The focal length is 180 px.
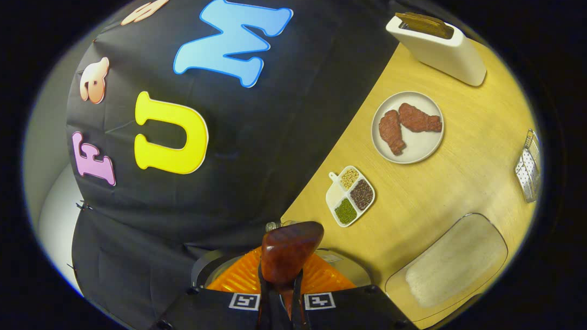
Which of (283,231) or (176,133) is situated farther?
(176,133)

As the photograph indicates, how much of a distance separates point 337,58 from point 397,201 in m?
0.511

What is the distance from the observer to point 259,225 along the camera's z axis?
2.610ft

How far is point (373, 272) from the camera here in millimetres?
313

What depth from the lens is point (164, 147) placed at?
48.0 centimetres

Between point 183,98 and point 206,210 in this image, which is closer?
point 183,98

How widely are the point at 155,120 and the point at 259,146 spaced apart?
39.5 centimetres

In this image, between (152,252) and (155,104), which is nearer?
(155,104)

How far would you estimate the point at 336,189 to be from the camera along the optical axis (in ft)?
1.692

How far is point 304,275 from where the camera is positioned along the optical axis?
0.281 feet

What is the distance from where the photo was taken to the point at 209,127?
0.501 metres

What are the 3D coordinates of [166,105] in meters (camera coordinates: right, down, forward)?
(-0.398, -0.225, 0.412)

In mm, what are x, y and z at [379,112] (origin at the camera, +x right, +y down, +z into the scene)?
(233, -161, 406)

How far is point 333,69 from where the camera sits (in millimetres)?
475

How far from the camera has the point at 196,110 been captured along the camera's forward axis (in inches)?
17.95

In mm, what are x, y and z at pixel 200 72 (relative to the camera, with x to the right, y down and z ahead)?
(-268, -321, 393)

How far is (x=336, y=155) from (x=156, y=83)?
0.676 metres

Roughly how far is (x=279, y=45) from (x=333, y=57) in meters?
0.176

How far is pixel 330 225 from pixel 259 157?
1.181ft

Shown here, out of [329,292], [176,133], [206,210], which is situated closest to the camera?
[329,292]

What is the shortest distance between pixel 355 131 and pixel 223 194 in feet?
1.835

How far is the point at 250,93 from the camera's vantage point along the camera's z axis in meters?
0.474

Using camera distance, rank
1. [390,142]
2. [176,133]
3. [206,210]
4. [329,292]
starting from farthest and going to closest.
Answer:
[206,210] > [176,133] > [390,142] > [329,292]
